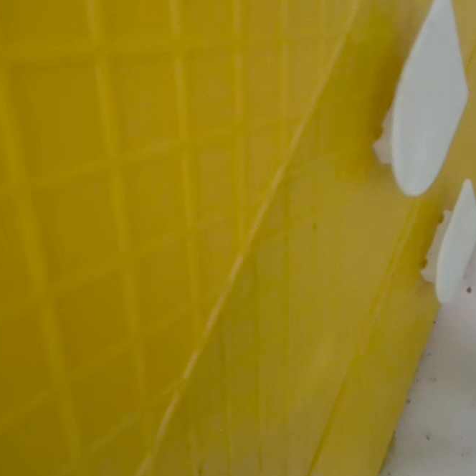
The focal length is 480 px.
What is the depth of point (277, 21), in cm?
6.5
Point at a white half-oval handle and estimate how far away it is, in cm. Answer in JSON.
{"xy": [434, 87], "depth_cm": 10.9}
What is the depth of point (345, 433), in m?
0.143
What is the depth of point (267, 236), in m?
0.078
